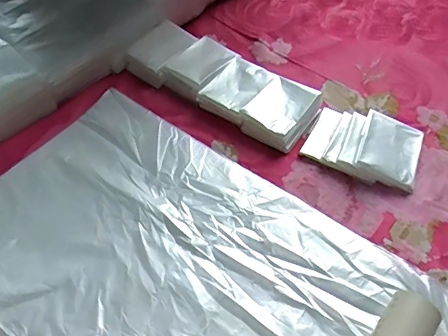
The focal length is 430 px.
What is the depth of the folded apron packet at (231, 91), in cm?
55.4
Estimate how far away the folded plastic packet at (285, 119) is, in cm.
52.4
